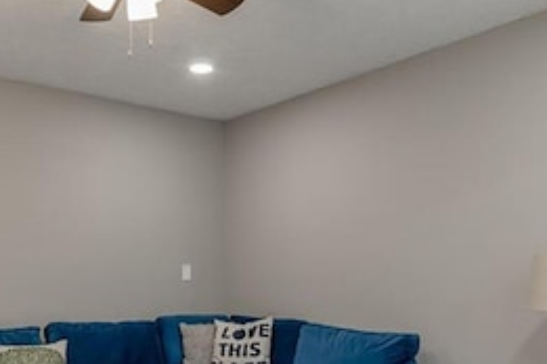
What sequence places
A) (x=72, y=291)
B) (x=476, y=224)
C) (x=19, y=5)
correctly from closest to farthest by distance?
(x=19, y=5) < (x=476, y=224) < (x=72, y=291)

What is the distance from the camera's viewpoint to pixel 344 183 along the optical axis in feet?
15.0

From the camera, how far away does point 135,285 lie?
15.9 ft

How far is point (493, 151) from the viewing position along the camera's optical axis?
375 cm

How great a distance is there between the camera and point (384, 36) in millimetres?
3834

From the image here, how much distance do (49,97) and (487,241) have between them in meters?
3.08

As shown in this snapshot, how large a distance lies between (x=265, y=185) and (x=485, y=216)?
6.35 ft

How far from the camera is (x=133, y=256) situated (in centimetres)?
485

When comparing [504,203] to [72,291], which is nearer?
[504,203]

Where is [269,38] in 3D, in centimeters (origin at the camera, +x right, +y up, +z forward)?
(-5, 80, 380)

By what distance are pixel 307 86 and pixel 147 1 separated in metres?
2.55

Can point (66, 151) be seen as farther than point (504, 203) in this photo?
Yes

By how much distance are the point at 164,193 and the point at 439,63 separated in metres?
2.29

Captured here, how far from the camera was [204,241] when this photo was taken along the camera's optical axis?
5.37 metres

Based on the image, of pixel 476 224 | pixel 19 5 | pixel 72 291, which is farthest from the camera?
pixel 72 291

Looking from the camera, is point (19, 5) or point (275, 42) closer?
point (19, 5)

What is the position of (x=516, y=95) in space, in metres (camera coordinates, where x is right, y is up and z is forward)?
(1.28, 0.44, 3.68)

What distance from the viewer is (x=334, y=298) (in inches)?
178

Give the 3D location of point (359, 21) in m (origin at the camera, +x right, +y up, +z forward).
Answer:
(0.43, 0.83, 3.61)

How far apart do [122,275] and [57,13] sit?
2.18 meters

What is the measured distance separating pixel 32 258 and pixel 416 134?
2.71 metres

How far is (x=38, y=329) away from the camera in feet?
13.2

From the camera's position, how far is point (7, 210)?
13.7ft
